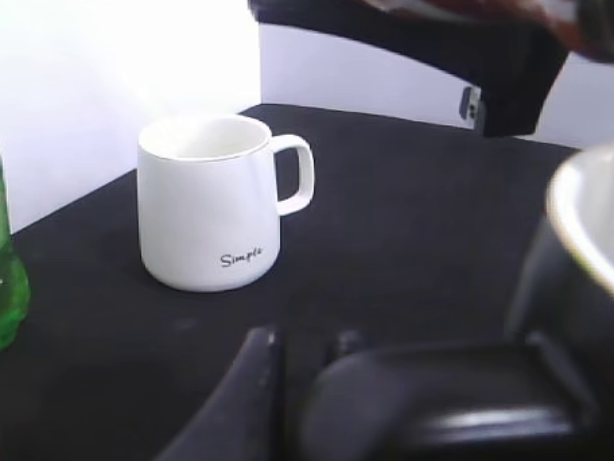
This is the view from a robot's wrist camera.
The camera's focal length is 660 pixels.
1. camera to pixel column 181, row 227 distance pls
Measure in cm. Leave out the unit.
38.8
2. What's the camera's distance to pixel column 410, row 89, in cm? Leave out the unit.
68.1
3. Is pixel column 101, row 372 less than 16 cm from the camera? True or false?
false
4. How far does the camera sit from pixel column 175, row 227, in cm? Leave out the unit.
39.0
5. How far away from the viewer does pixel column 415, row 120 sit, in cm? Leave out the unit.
68.9
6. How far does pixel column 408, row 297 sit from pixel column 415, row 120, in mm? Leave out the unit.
329
